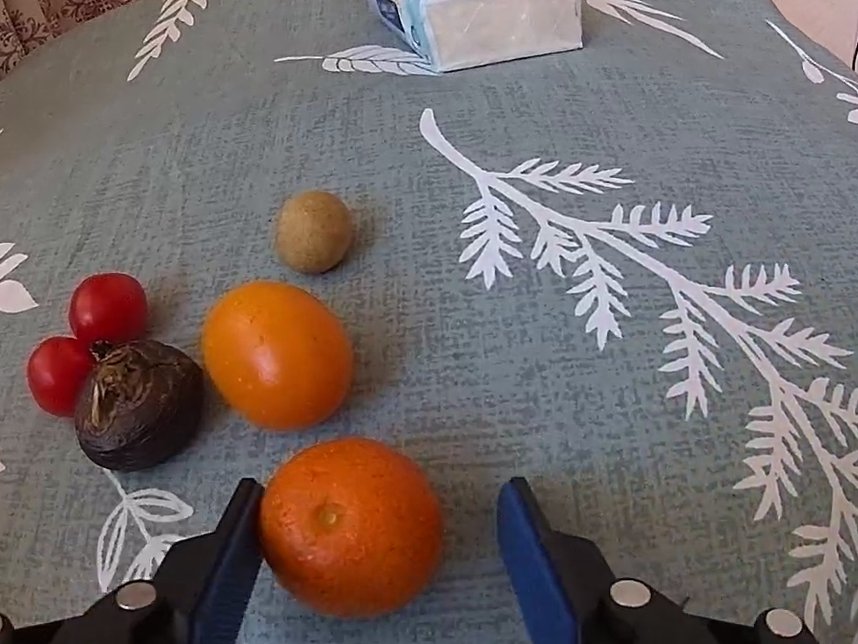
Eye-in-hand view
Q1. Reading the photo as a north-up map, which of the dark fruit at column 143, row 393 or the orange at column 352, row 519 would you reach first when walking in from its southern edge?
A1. the orange

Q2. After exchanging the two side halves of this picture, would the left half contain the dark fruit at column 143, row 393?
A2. no

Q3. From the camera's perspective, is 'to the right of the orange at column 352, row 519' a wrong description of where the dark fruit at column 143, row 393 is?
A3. yes

